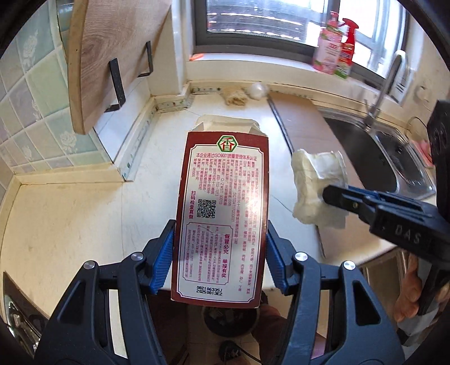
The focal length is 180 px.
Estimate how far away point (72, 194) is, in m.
0.28
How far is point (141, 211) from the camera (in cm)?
27.1
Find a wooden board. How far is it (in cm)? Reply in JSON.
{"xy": [113, 55], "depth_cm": 16.3}
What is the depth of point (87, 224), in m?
0.25
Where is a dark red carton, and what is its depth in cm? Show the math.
Location: (222, 213)
Opposite edges: (175, 227), (266, 232)
Size in the image = √((266 − 175)² + (232 − 227)²) = 91 px
Actual size ≈ 5.6 cm
Distance = focal length × actual size ÷ size in the image = 180 × 5.6 ÷ 91 = 11.1 cm
